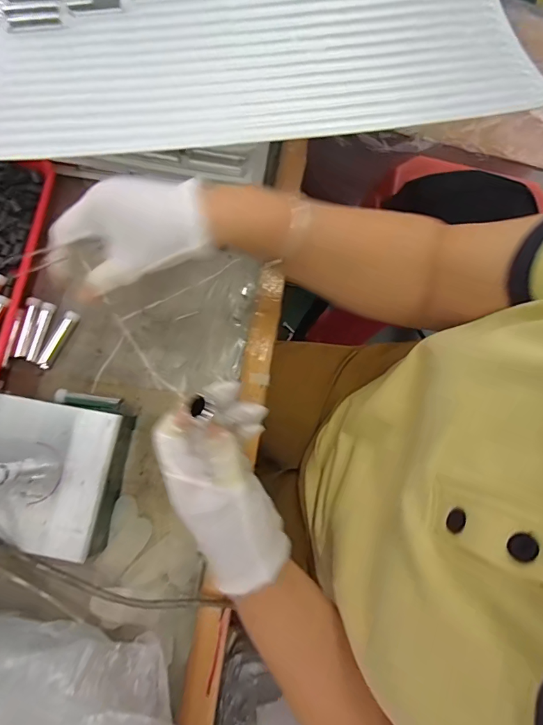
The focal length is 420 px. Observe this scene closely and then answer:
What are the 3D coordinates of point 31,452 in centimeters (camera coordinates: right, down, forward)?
(-21.3, 7.7, 36.7)

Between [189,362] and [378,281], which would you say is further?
[189,362]

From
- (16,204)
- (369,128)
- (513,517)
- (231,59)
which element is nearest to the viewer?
(513,517)

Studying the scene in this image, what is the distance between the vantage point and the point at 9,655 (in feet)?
0.994

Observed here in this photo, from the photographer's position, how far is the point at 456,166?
0.740 m

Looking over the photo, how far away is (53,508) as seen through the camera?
1.181 feet

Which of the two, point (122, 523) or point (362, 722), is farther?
point (122, 523)

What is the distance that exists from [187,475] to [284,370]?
0.751 ft

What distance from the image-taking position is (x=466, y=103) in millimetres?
332

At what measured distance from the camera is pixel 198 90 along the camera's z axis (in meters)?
0.360

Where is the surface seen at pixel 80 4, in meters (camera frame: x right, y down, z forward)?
(-0.195, -0.366, 0.383)

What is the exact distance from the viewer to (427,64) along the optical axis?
359mm

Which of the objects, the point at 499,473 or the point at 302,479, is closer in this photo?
the point at 499,473

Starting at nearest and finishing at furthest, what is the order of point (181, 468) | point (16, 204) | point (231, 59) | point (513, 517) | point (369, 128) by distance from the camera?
1. point (513, 517)
2. point (181, 468)
3. point (369, 128)
4. point (231, 59)
5. point (16, 204)

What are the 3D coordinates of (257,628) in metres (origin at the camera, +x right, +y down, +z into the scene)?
(-0.011, 0.183, 0.309)

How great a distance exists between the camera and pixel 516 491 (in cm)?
20.2

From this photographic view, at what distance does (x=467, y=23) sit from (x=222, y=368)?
16.27 inches

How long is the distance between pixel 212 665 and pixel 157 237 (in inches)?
14.05

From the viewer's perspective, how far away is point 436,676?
0.215m

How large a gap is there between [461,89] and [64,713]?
0.533 metres

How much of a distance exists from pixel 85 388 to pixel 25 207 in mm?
215

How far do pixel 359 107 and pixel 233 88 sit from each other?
0.117 metres

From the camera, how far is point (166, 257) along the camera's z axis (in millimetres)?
281
